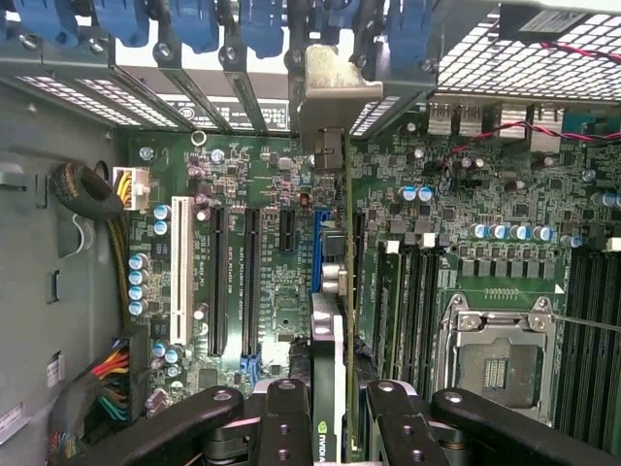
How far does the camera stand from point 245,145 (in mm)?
229

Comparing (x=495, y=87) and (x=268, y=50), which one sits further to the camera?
(x=495, y=87)

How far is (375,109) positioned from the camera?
0.16 meters

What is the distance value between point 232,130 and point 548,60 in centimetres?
15.8

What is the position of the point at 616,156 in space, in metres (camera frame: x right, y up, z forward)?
(0.194, 0.051, 0.238)

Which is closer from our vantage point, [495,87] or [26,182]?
[26,182]

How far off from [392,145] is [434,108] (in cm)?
3.2

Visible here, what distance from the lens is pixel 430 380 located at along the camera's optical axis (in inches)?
9.58

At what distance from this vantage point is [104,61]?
0.12 metres

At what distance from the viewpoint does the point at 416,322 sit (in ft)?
0.79

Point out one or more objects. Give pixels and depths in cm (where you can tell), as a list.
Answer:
- gpu (330,331)
- motherboard (273,175): 23.1 cm

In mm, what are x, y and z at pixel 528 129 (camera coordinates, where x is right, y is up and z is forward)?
(119, 59, 206)

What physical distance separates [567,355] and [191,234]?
0.25 m

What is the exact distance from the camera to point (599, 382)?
248 millimetres

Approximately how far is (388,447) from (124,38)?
0.416 ft

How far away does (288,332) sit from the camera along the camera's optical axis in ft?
0.79

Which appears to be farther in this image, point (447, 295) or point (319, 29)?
point (447, 295)

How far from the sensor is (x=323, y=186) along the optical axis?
0.23 m
